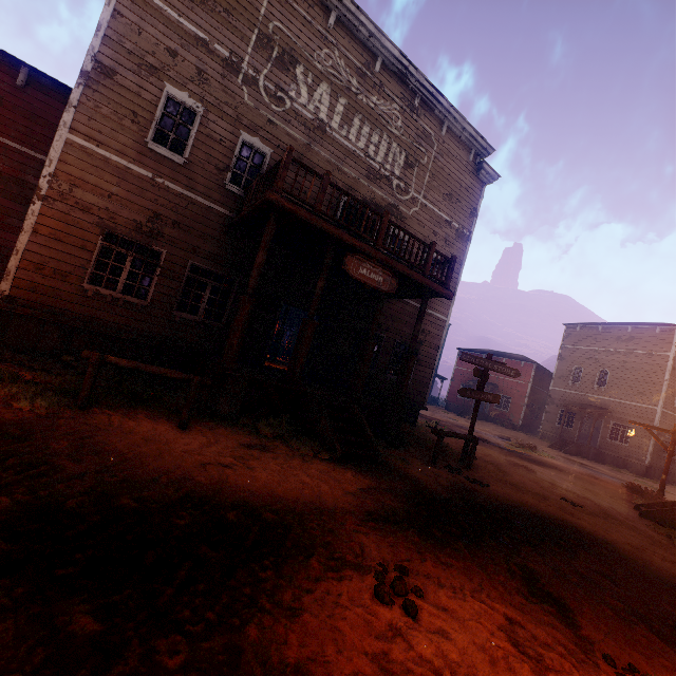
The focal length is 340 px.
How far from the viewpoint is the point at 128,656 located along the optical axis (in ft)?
6.04

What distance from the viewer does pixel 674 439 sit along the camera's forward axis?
14281 millimetres

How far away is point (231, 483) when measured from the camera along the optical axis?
429 cm

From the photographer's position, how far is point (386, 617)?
2.71 metres

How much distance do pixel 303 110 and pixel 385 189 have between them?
380cm

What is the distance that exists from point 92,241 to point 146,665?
8.87m

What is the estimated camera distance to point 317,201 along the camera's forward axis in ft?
25.2

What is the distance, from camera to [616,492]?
13469 millimetres

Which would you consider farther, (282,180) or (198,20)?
(198,20)

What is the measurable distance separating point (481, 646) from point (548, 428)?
33252 millimetres

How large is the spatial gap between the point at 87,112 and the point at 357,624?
10798mm

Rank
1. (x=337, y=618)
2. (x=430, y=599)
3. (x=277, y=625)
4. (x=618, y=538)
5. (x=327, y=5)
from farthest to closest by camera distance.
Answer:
(x=327, y=5)
(x=618, y=538)
(x=430, y=599)
(x=337, y=618)
(x=277, y=625)

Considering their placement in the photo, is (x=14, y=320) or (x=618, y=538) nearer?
(x=618, y=538)

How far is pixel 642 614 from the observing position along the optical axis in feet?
13.3

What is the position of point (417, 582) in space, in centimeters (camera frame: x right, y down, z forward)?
(78, 239, 331)

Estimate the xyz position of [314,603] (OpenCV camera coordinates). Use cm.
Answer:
(-19, 207, 263)

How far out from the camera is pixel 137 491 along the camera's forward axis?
349 cm

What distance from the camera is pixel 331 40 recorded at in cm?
1081

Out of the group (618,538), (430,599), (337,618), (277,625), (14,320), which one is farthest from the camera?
(14,320)

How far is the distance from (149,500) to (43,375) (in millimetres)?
4616

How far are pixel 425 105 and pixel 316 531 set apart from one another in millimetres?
15114

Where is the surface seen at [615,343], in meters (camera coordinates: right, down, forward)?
(22.57, 0.47, 27.52)

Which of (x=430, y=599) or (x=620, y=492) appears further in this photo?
(x=620, y=492)
